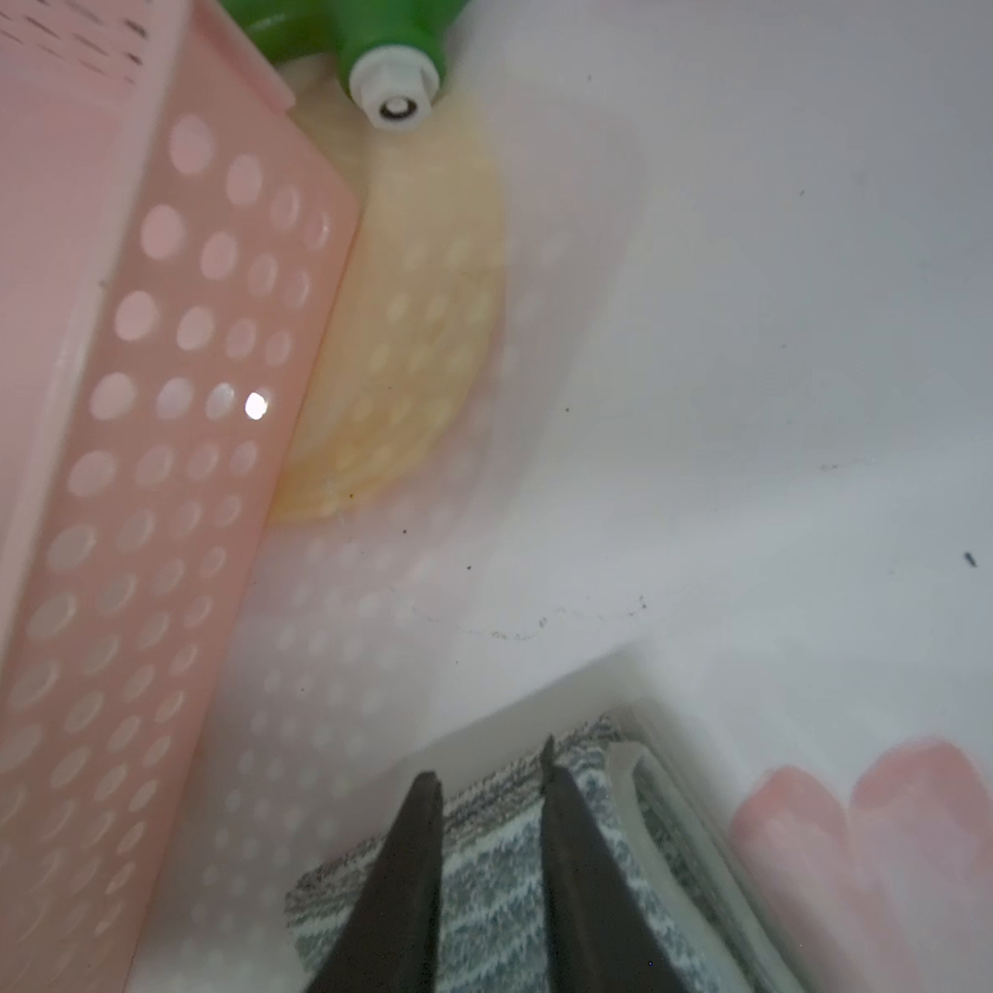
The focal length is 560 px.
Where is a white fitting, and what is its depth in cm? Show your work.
Location: (391, 74)
Opposite edges: (366, 114), (425, 55)
Span in pixels = √((425 − 366)² + (114 − 55)²) = 83 px
Physical span ≈ 2.1 cm
Distance = focal length × physical span ÷ span in pixels = 560 × 2.1 ÷ 83 = 14.2 cm
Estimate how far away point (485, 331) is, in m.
0.164
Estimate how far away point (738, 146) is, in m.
0.147
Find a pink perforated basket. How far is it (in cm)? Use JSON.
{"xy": [22, 277], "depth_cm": 19.5}
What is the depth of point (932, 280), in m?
0.141
